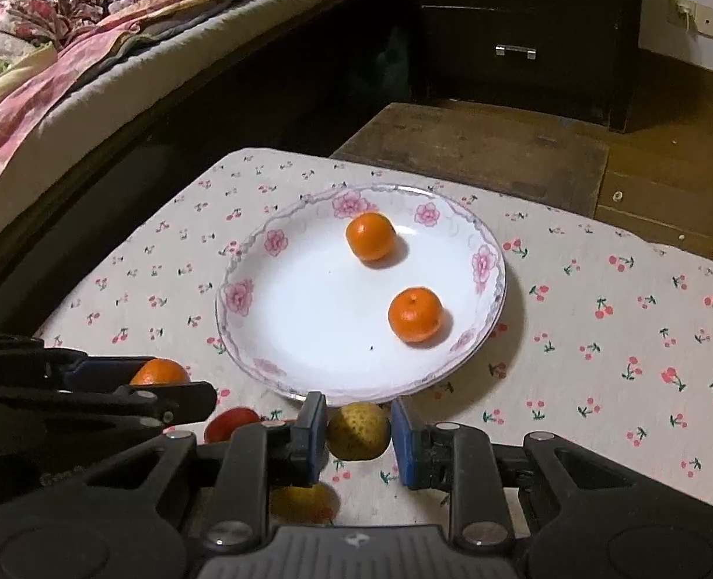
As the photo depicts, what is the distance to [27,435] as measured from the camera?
0.282 ft

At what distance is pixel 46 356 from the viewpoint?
0.161m

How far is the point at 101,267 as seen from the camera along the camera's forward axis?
380mm

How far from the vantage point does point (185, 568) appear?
0.045 m

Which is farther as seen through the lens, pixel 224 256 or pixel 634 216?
pixel 634 216

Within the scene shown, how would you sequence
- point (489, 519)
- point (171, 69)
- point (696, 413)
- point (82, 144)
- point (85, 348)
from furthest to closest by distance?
1. point (171, 69)
2. point (82, 144)
3. point (85, 348)
4. point (696, 413)
5. point (489, 519)

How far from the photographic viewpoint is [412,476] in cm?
9.8

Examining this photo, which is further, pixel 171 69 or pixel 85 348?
pixel 171 69

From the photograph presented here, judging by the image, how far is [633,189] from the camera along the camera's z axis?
28.25 inches

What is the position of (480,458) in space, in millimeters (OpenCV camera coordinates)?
(25, 34, 81)

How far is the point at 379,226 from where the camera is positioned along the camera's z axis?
0.301 m

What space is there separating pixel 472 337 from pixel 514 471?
15.2cm

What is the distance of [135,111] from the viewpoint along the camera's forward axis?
1.378 ft

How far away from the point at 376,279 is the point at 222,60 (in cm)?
42.1

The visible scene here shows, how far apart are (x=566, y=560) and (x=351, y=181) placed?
376 mm

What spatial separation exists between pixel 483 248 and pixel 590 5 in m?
0.799

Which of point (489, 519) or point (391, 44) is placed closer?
point (489, 519)

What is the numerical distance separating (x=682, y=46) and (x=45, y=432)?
148.7 cm

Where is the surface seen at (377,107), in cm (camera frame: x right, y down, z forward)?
(4.8, -41.9, 94.2)

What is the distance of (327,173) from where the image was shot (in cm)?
41.2

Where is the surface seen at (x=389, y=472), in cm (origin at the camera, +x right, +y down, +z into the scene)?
(1.8, 9.8, 22.0)

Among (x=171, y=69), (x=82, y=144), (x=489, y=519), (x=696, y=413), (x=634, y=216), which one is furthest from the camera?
(x=634, y=216)

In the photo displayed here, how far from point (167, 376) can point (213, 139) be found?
0.439 m
